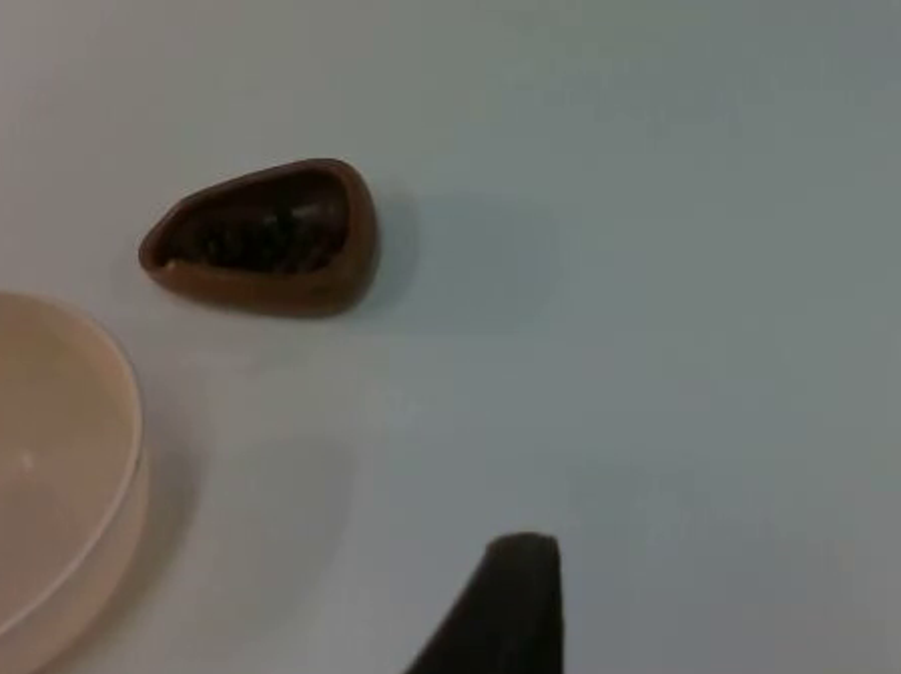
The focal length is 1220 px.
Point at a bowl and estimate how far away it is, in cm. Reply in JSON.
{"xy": [33, 472], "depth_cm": 45.3}
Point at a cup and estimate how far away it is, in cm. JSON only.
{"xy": [263, 237], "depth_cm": 50.5}
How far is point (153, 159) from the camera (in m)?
0.563
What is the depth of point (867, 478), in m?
0.439
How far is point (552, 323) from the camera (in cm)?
49.1
